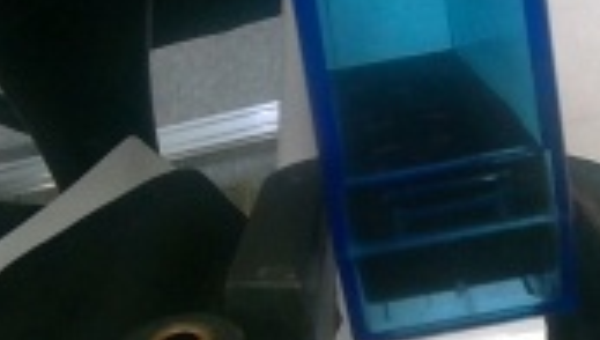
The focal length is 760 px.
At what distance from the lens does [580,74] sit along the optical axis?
281 mm

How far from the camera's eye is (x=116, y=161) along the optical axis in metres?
0.391

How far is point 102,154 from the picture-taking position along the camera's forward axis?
43.7 cm

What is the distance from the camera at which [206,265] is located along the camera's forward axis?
300 millimetres

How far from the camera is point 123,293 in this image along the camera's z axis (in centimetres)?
28.5

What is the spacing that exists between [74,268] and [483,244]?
251 mm

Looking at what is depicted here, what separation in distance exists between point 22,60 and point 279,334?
1.157 feet

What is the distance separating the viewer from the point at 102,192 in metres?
0.372

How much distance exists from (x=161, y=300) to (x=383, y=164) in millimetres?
206

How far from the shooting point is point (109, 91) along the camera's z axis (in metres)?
0.409

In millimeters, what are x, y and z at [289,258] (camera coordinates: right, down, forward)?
(-1, 9, 76)

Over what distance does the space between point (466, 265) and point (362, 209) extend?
0.045 ft

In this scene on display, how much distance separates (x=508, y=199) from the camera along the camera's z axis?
7.6 centimetres

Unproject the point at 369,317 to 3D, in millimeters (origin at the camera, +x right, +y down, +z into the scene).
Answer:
(8, 16, 79)

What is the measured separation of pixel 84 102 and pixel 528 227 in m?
0.365

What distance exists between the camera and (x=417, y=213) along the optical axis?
9.1 cm

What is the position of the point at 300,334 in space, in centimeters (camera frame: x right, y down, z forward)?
(0.0, 1.6, 7.3)
